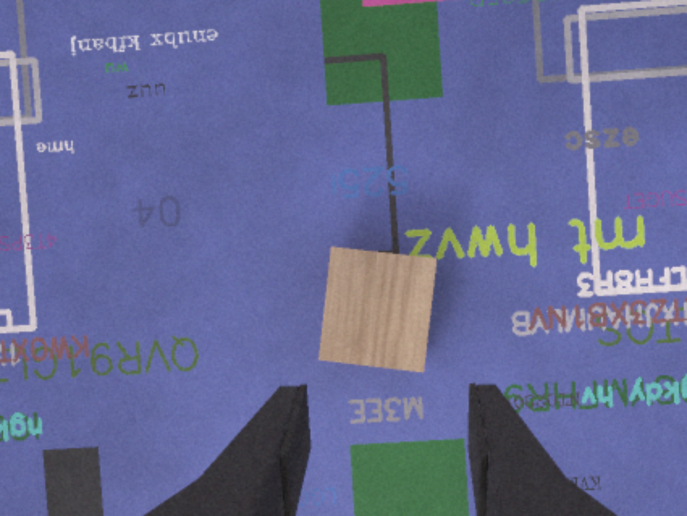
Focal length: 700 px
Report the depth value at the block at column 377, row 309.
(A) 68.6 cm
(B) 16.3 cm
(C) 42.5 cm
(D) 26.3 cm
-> D
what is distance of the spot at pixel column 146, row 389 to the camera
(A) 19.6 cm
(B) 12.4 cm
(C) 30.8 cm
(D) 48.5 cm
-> C
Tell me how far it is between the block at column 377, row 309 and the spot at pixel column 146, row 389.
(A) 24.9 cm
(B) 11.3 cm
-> B
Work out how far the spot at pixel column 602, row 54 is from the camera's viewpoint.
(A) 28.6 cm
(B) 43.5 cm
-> A
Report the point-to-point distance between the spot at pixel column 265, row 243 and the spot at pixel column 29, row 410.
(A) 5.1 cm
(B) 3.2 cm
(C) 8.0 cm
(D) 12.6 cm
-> D
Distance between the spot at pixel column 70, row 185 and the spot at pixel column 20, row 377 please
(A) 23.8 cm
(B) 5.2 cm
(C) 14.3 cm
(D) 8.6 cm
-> D
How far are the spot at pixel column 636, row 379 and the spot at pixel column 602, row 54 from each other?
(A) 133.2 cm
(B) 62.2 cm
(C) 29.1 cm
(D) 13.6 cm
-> D
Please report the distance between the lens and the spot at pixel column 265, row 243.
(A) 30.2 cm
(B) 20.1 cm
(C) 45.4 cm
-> A
